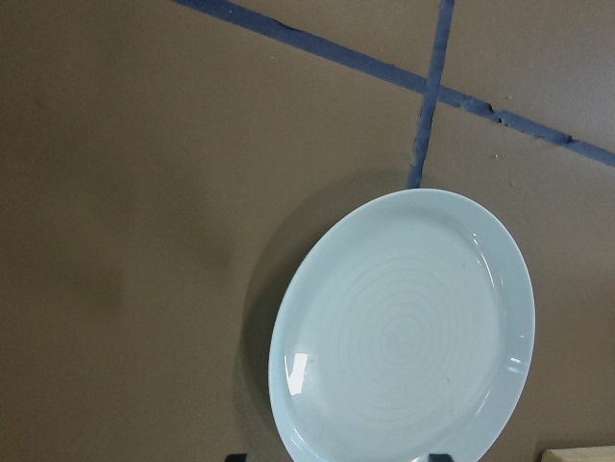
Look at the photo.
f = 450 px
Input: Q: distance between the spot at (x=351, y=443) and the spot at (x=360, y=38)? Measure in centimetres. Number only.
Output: 24.0
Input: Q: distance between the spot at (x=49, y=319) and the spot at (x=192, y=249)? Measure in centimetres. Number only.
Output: 7.1
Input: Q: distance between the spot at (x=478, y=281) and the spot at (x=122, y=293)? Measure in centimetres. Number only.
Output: 22.3
